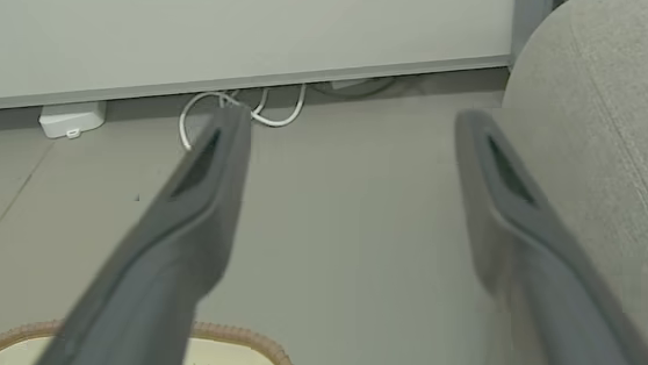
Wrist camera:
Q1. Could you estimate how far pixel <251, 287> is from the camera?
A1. 0.683 m

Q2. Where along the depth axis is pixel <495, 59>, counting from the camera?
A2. 0.796 m

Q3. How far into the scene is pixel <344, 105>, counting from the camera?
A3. 0.886 m

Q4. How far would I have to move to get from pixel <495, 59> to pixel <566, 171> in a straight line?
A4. 0.494 m

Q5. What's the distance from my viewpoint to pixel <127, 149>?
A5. 0.880 m

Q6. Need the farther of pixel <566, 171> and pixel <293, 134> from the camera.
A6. pixel <293, 134>

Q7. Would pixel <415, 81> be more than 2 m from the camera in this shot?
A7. no

